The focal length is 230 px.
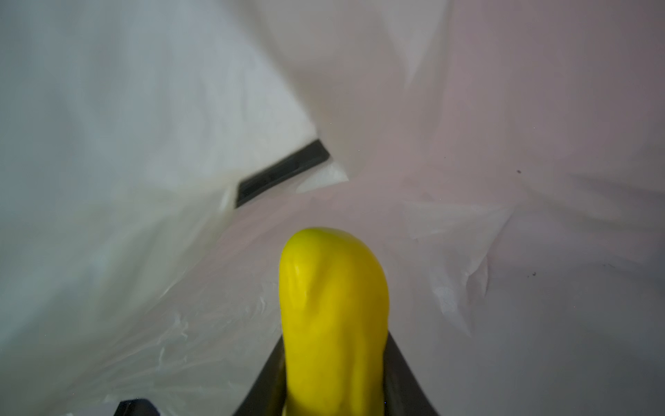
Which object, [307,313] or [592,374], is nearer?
[307,313]

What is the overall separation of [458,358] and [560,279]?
124 mm

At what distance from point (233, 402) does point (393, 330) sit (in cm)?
19.3

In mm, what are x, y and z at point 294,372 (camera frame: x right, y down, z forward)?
(-11, 45, 66)

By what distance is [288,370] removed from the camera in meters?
0.07

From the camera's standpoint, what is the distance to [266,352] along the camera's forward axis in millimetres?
272

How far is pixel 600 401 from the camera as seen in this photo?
0.17 meters

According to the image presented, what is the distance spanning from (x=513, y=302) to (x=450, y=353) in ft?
0.27

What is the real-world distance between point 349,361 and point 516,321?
249 mm

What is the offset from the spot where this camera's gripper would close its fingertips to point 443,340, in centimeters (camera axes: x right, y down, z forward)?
(11.9, 8.9, 15.9)

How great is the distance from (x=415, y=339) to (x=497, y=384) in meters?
0.08

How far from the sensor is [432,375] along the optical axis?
23.8 centimetres

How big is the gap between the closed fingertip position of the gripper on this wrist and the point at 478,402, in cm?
20.7

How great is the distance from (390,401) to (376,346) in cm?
1.3

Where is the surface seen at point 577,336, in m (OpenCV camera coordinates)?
(0.208, 0.107, 0.200)

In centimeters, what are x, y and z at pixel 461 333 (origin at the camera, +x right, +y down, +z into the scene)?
(13.5, 13.0, 24.7)

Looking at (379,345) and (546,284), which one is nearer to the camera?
(379,345)

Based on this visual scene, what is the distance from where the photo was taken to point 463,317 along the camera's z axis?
0.26 m

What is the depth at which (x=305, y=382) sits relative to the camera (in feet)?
0.21

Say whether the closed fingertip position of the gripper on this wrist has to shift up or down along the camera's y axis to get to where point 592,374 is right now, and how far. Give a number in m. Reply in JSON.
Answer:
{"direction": "down", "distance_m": 0.075}

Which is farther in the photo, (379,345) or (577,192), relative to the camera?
(577,192)

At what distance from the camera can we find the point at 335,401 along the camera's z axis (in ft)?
0.20

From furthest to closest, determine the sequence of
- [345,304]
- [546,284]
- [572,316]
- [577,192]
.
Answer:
[577,192]
[546,284]
[572,316]
[345,304]

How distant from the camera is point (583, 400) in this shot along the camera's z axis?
0.18m

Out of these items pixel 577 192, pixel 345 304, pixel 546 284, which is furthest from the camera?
pixel 577 192

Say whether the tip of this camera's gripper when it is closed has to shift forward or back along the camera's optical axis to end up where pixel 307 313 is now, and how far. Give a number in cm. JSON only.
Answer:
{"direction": "back", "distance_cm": 2.9}

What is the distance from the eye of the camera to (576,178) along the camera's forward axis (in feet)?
0.92
